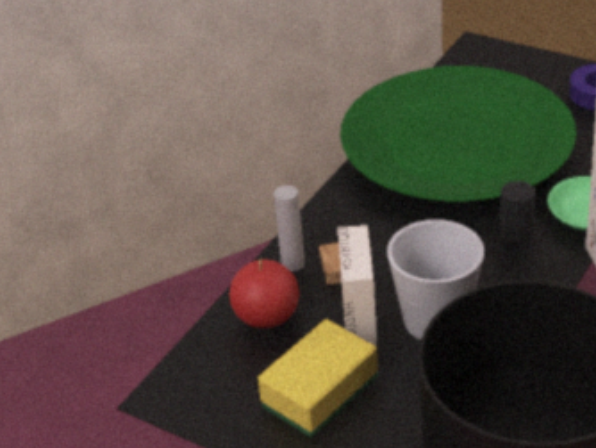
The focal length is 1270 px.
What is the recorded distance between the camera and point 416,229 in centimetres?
110.3

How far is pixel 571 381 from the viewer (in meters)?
1.050

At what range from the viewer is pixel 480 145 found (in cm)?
131.3

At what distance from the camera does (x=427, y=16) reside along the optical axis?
63.89 inches

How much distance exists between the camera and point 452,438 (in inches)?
36.43

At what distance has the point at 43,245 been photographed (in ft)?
5.080

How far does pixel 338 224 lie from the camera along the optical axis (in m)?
1.237

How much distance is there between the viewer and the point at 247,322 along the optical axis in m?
1.114

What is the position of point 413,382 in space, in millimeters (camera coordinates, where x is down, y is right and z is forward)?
(132, 96, 1068)

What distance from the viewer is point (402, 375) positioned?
107.5 cm
